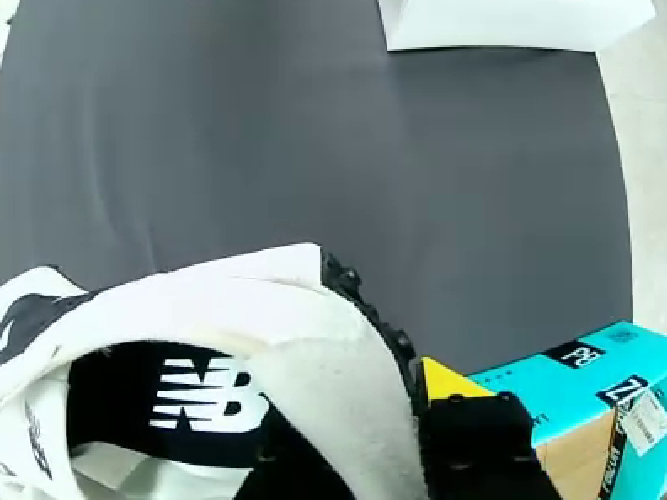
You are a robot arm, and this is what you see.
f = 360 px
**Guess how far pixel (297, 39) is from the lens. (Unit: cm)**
The depth is 35.1 cm.

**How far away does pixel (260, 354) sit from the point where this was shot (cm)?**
Roughly 7.9 cm from the viewpoint.

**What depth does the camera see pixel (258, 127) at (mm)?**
Maybe 362 mm.

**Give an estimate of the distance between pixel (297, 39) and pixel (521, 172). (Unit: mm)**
It's about 304 mm.

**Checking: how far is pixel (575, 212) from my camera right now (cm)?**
Around 36.6 cm.

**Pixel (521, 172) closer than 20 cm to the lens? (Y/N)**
N.

